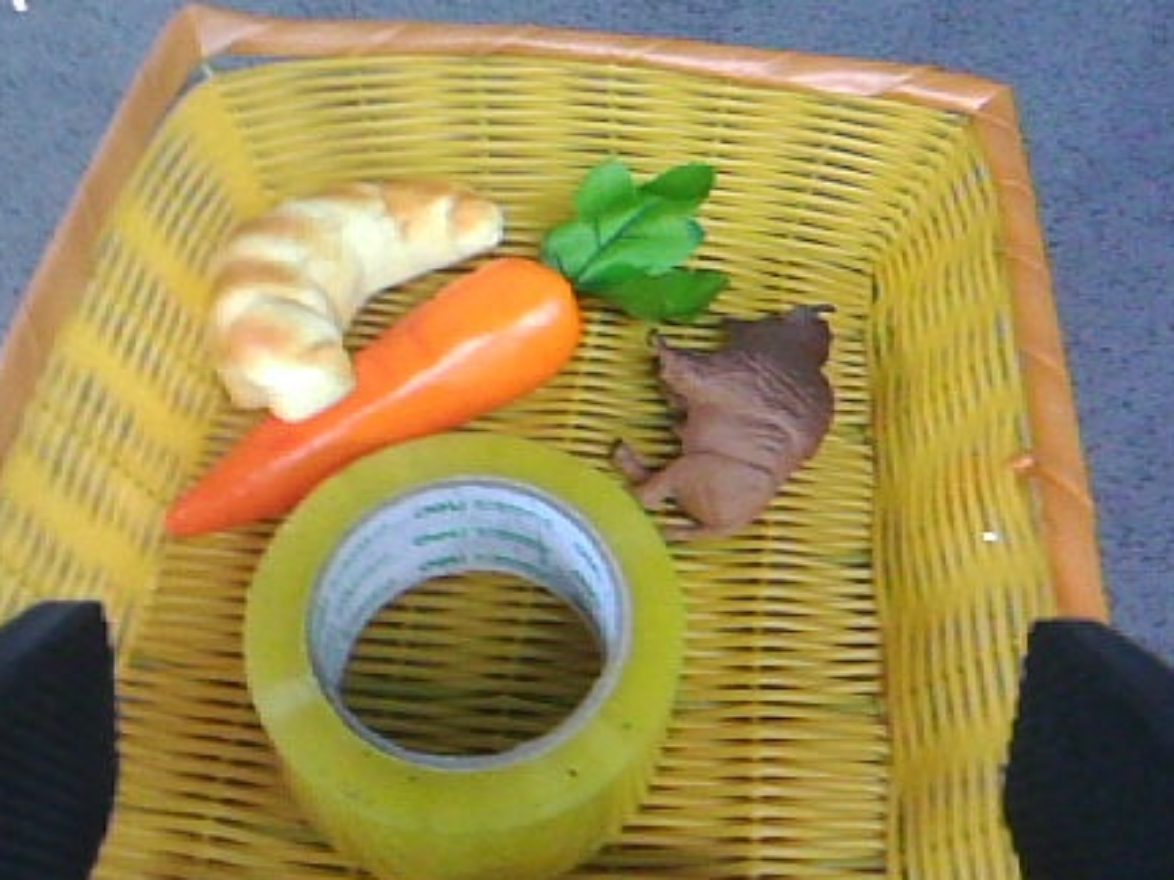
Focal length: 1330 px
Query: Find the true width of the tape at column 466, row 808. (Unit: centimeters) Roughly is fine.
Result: 11 cm
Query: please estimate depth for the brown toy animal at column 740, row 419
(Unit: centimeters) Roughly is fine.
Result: 41 cm
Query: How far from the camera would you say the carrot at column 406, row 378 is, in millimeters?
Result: 406 mm
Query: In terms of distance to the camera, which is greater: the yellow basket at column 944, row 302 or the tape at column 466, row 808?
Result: The yellow basket
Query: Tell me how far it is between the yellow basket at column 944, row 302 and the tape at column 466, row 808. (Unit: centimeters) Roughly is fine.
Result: 22 cm
